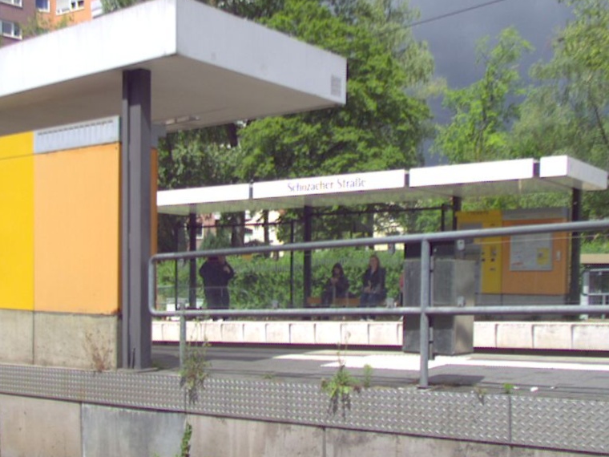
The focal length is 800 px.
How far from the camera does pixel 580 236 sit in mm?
15247

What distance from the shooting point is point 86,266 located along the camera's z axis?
6.43m

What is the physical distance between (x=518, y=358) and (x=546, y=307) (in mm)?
2186

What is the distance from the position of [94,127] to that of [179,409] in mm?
2379

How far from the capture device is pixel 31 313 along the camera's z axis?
22.3 ft

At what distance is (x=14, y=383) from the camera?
22.5 feet

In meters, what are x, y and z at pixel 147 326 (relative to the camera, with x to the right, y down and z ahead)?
(-1.22, 0.73, 6.09)

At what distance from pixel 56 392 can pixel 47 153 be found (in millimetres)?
1996

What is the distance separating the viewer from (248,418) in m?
5.34

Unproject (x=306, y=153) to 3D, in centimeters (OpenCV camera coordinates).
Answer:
(0, -314, 3558)

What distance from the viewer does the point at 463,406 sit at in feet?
14.7

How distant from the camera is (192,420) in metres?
5.61

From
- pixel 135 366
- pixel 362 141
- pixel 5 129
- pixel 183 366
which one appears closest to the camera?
pixel 135 366

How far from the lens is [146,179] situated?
20.3ft

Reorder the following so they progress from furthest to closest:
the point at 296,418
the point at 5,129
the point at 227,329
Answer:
the point at 227,329 > the point at 5,129 > the point at 296,418

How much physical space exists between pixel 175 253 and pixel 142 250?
331 millimetres

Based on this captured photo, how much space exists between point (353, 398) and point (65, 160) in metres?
3.30

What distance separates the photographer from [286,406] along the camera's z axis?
5151 millimetres

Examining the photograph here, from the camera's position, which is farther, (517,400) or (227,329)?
(227,329)

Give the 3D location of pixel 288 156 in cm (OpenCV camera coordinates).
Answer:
(-83, -317, 3734)

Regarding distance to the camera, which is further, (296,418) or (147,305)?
(147,305)

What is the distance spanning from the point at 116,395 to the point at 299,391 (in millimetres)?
1719

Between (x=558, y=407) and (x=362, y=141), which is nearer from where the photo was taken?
(x=558, y=407)
